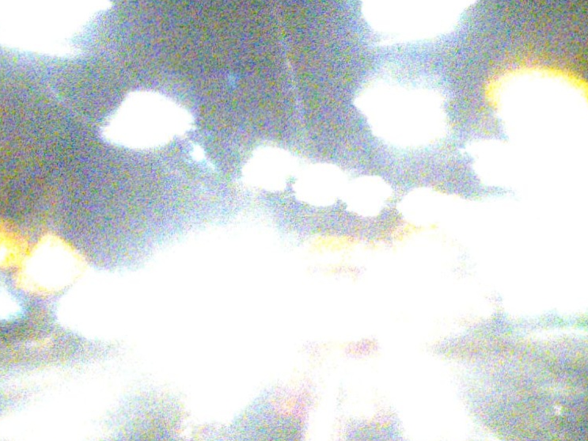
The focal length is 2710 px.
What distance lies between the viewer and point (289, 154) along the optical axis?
61.0 metres

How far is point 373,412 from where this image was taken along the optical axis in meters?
57.9

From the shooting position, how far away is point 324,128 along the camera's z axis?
60936 millimetres

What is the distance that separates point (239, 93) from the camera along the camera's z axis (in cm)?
6098

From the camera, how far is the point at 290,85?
6113 cm

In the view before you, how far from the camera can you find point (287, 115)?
60963 mm
